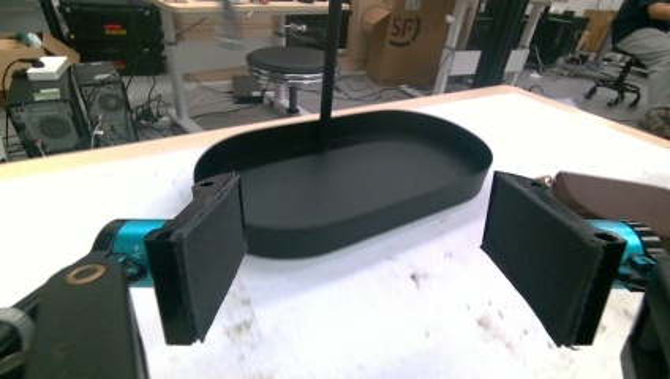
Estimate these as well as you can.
Distance of the spot at pixel (367, 163) from the lens? No need to be exact. About 14 in.
Point to the thin black upright rod, then give the depth in inches. (331, 71), 13 in
